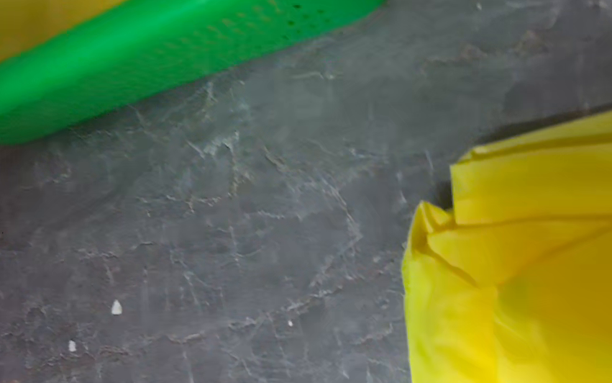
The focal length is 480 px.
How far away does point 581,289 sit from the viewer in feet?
0.49

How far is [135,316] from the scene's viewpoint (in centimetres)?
30.3

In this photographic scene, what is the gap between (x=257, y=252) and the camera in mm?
259

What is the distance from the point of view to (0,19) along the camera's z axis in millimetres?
369

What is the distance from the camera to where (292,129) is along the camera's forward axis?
0.841ft

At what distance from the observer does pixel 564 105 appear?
0.603 ft

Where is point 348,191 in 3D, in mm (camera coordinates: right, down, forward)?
(22, 1, 233)

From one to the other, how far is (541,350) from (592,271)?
3.0cm

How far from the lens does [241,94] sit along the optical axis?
0.911 ft

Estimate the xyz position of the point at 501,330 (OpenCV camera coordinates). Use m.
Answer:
(0.069, 0.046, 0.158)

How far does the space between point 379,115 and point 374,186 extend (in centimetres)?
3.0

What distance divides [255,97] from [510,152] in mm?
141

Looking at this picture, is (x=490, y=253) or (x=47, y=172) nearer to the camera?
(x=490, y=253)

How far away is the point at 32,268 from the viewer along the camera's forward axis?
364 millimetres

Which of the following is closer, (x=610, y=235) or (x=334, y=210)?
(x=610, y=235)

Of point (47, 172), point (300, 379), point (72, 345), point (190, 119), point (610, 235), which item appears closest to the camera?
point (610, 235)

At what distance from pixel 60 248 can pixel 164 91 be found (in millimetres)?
127

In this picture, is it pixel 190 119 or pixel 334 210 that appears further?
pixel 190 119

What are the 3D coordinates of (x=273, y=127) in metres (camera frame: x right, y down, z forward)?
(-0.014, -0.028, 0.263)

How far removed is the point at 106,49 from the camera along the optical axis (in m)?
0.18

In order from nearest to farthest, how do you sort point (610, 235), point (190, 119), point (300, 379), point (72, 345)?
point (610, 235)
point (300, 379)
point (190, 119)
point (72, 345)

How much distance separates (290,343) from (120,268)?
0.13 m
